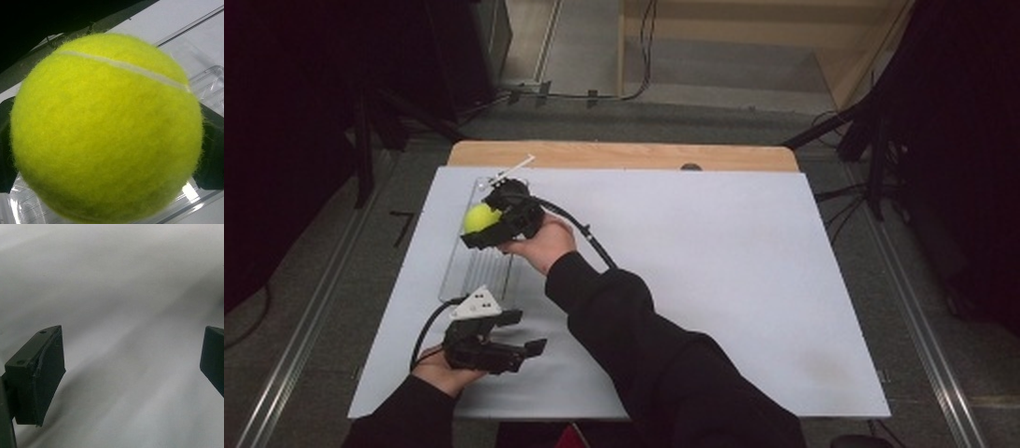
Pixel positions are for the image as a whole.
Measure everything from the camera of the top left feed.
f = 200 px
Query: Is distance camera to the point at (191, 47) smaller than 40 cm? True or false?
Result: true
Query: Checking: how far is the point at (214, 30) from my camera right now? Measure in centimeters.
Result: around 21.3 cm
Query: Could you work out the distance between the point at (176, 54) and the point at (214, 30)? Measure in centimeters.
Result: around 4.2 cm
